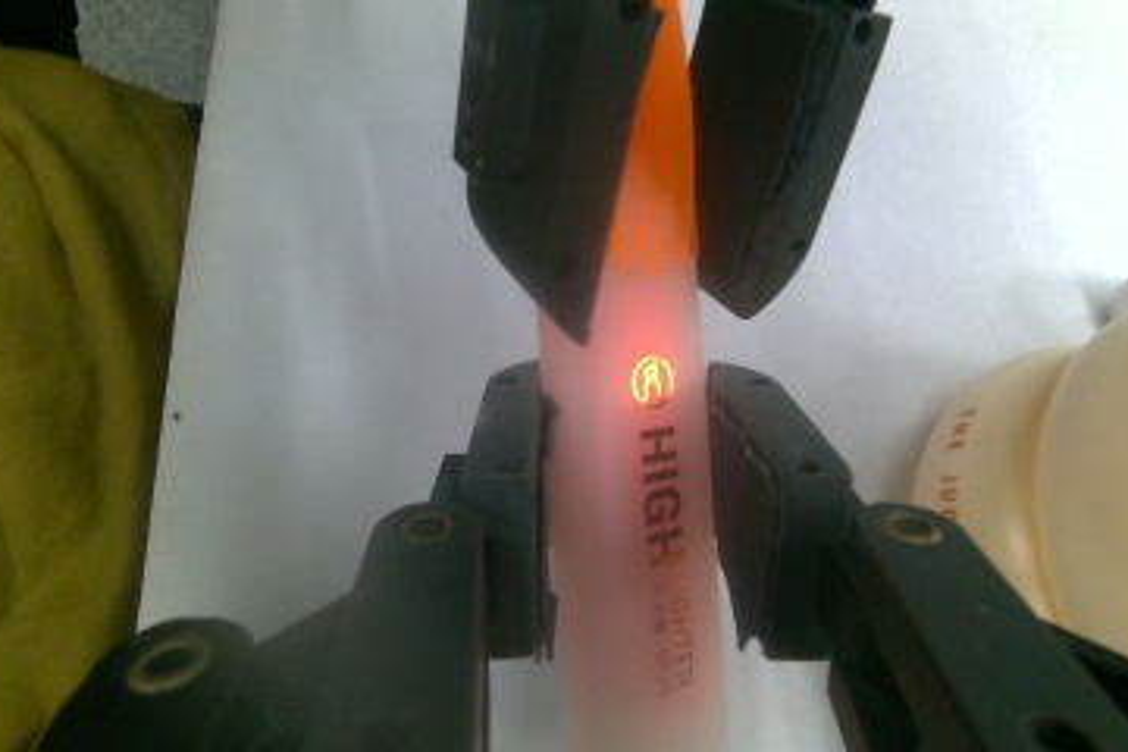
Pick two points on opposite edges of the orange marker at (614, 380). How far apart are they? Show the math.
Actual size ≈ 1.9 cm
Opposite edges: (545, 384), (704, 375)
Apparent size = sqrt((704 - 545)^2 + (384 - 375)^2) = 159 px
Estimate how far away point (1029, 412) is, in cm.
13.1
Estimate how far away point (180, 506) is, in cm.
11.9
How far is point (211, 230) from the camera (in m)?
0.139
